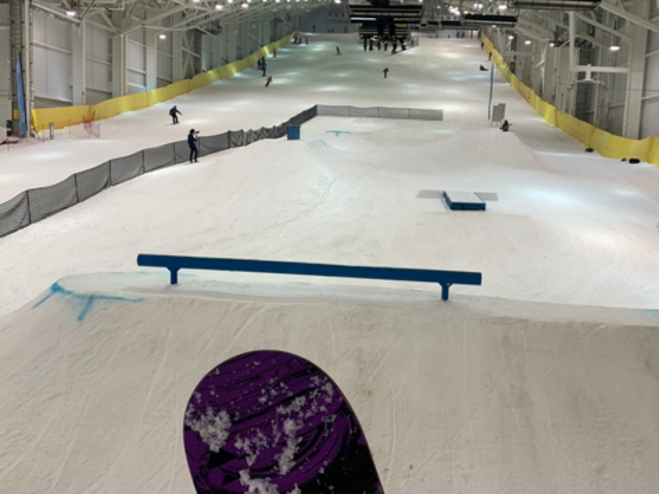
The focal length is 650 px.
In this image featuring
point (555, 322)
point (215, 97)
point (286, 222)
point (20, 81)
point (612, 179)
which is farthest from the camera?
point (215, 97)

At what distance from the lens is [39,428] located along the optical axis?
207 inches

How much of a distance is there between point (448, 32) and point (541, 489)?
244 feet

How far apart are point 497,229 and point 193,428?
410 inches

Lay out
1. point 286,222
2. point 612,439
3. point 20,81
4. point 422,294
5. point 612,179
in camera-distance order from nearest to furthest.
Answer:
point 612,439 → point 422,294 → point 286,222 → point 612,179 → point 20,81

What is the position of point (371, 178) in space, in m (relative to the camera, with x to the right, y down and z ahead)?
(1.24, -2.03, 19.22)

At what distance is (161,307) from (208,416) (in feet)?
6.75

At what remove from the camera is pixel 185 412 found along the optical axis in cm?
499

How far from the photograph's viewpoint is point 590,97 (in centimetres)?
3842

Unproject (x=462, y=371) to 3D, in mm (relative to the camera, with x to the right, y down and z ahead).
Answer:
(1115, 1038, 5412)

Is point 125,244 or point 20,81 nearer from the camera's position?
point 125,244

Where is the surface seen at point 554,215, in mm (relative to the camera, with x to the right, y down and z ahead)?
(5332, -741, 15274)

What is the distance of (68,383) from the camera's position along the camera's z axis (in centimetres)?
562

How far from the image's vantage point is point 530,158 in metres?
22.9

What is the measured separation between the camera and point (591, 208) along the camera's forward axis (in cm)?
1640

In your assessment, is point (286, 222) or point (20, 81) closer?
point (286, 222)

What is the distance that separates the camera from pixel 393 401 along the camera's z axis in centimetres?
521

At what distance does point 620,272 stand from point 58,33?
32.8 meters

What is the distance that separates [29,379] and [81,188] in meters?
11.8

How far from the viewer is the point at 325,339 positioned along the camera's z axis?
5.84 m

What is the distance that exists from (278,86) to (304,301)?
136 ft

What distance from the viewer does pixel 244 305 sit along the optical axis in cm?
626

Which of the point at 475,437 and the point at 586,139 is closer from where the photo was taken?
the point at 475,437
